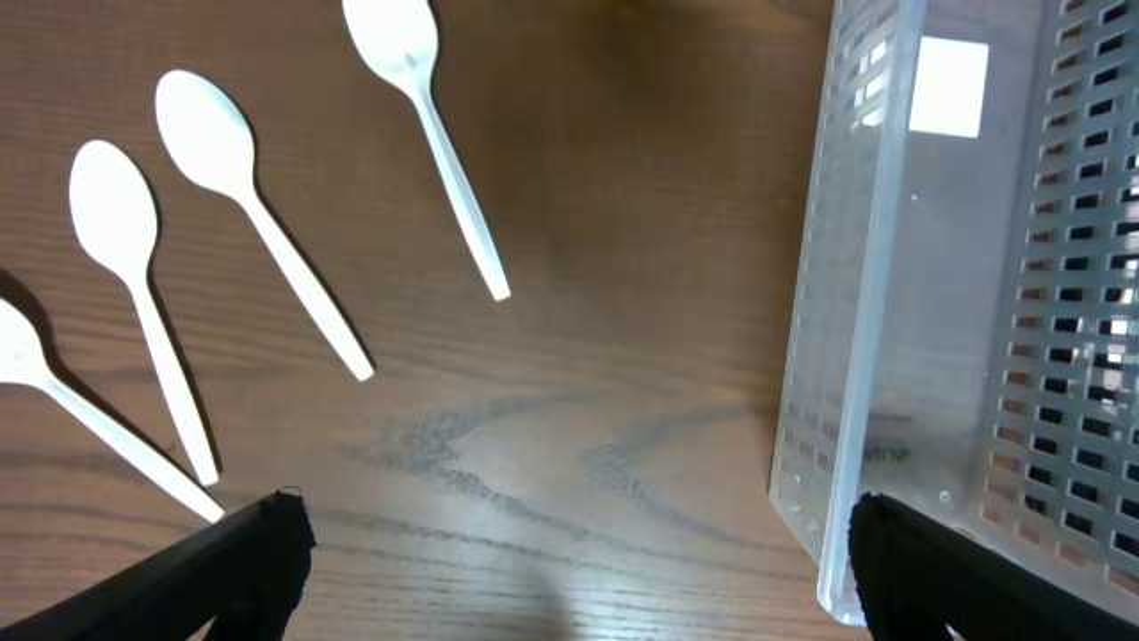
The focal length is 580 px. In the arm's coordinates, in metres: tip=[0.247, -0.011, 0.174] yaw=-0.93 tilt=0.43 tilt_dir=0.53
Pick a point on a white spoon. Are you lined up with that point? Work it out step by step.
White spoon: at (25, 371)
Going straight down, the gripper lands at: (551, 381)
Error right in the picture ≈ -0.245 m
Error up in the picture ≈ 0.004 m
Picture right, in the arm's axes = (cos(yaw), sin(yaw)) = (cos(-0.93), sin(-0.93)) = (0.598, -0.802)
Picture up, in the arm's axes = (-sin(yaw), cos(yaw)) = (0.802, 0.598)
Move = error right × picture right + error up × picture up = -0.245 × (0.598, -0.802) + 0.004 × (0.802, 0.598) = (-0.143, 0.199) m
New position = tip + move = (0.247, -0.011) + (-0.143, 0.199) = (0.104, 0.188) m
Length of the move = √((-0.143)² + 0.199²) = 0.245 m
Lined up (within 0.02 m)? 0.245 ≥ 0.02, so no
